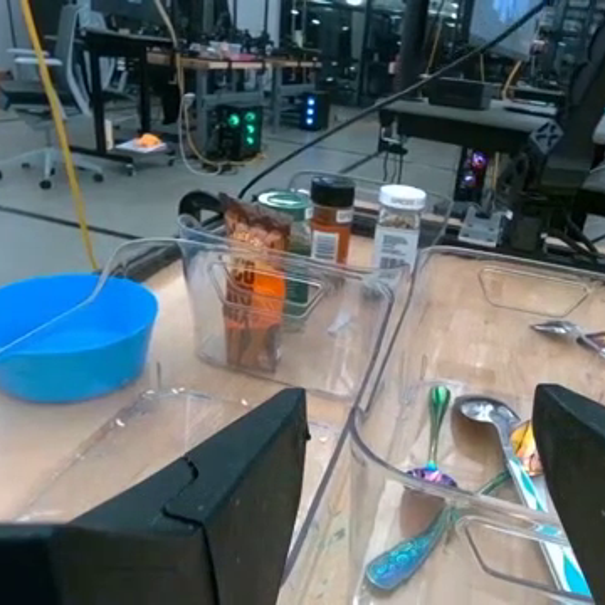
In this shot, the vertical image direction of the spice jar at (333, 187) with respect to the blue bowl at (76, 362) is up.
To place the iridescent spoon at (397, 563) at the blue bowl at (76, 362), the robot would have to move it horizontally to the left in the image.
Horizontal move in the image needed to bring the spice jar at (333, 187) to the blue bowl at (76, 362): left.
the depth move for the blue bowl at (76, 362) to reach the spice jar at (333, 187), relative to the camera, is farther
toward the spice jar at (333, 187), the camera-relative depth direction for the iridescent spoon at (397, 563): farther
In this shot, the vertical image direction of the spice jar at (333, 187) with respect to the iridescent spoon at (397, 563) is up.
